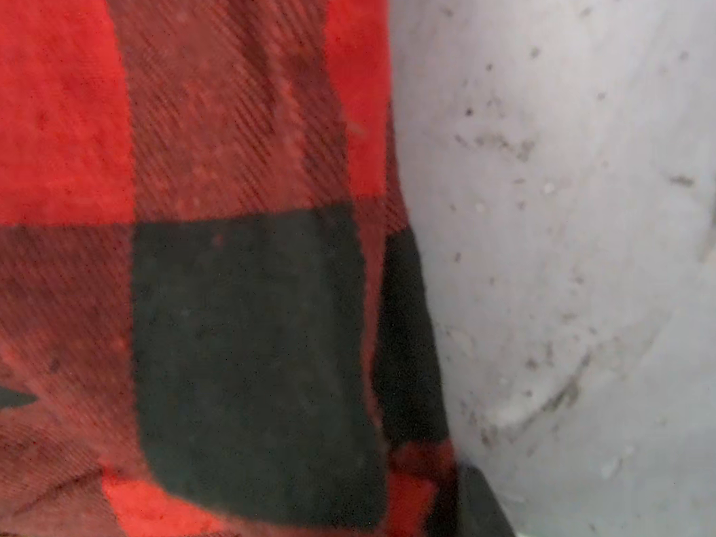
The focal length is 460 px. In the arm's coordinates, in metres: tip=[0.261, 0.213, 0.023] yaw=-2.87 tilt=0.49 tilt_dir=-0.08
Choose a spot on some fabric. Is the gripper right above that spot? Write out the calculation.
Fabric: at (82, 213)
Going straight down, the gripper lands at: (412, 466)
Error right in the picture ≈ -0.037 m
Error up in the picture ≈ 0.058 m
Picture right, in the arm's axes = (cos(yaw), sin(yaw)) = (cos(-2.87), sin(-2.87)) = (-0.963, -0.268)
Picture up, in the arm's axes = (-sin(yaw), cos(yaw)) = (0.268, -0.963)
Move = error right · picture right + error up · picture up = -0.037 · (-0.963, -0.268) + 0.058 · (0.268, -0.963) = (0.051, -0.046) m
Target = tip + move = (0.261, 0.213) + (0.051, -0.046) = (0.312, 0.167) m
Distance to move = √(0.051² + (-0.046)²) = 0.069 m
Lined up (within 0.02 m)? 0.069 ≥ 0.02, so no
